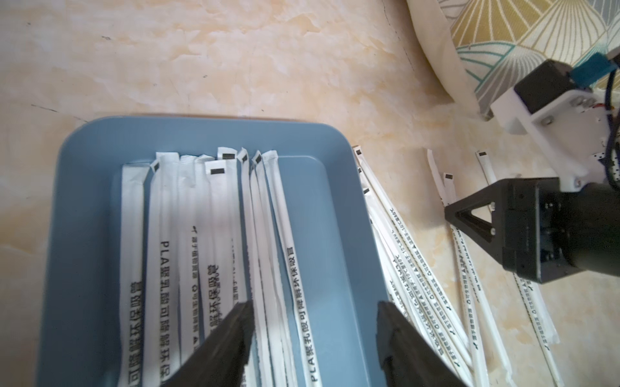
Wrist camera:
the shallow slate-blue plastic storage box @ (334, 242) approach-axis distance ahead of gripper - 91 mm
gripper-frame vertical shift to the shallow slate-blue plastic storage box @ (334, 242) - 38 mm down
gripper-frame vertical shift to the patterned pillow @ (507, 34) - 119 mm up
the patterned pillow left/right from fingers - 179 mm right
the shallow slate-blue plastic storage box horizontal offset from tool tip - 20 mm right
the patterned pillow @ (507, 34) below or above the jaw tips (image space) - above
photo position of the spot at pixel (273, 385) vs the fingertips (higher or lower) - lower
